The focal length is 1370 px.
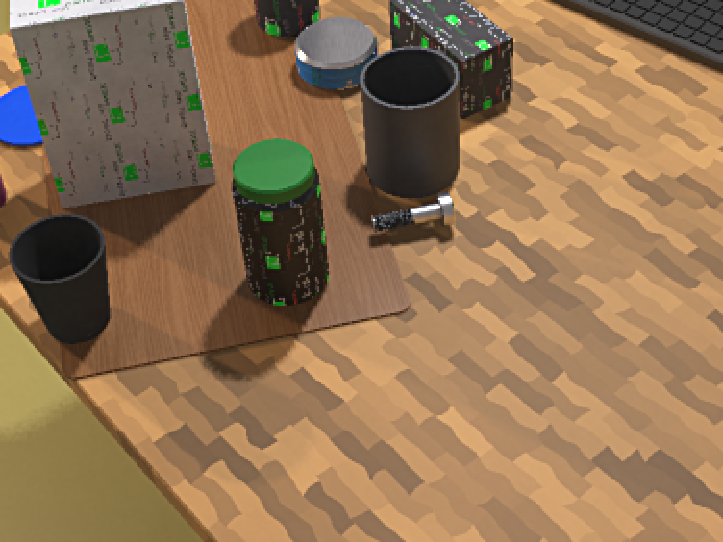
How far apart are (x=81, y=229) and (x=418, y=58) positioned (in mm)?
352

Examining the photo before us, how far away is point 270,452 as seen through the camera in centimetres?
109.5

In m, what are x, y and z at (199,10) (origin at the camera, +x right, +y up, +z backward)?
(-0.180, 0.290, -1.514)

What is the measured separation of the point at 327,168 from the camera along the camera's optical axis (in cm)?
132.1

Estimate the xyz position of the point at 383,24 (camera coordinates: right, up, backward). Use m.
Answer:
(0.024, 0.267, -1.480)

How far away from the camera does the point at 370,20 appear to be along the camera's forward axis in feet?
4.876

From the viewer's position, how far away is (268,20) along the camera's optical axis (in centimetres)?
145.2

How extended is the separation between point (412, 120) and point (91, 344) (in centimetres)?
34.5

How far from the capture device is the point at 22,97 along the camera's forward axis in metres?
1.420

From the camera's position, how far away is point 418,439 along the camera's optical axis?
1.096m

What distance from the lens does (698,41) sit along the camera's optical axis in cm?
139.8

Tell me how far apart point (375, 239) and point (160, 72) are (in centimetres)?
24.6

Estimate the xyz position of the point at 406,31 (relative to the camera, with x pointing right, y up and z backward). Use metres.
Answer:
(0.045, 0.241, -1.383)

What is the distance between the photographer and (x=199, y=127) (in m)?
1.263

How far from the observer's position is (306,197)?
1118mm

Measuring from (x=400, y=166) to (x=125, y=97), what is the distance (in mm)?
258
